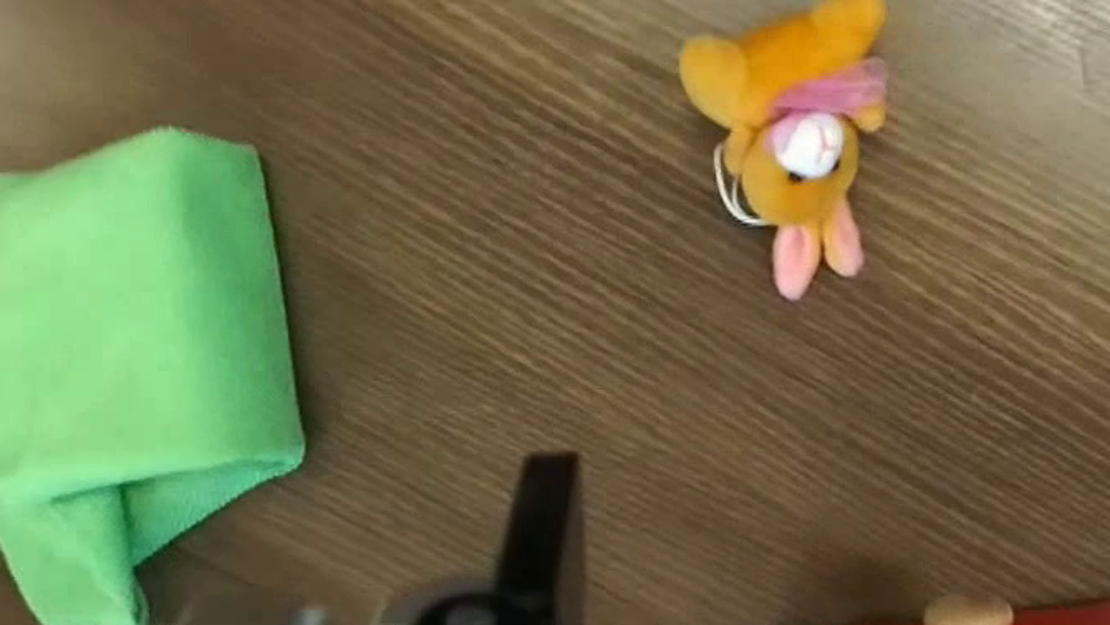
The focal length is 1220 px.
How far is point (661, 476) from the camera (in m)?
0.386
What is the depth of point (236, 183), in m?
0.368
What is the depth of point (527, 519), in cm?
13.6
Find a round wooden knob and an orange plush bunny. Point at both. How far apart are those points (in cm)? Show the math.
Round wooden knob: pixel (966, 620), depth ≈ 34.4 cm
Orange plush bunny: pixel (789, 87), depth ≈ 33.9 cm
Gap across the image ≈ 15.8 cm
Depth gap = 34.4 - 33.9 = 0.5 cm
Distance = sqrt(gap across the image^2 + depth gap^2) = sqrt(15.8^2 + 0.5^2) = 15.8 cm
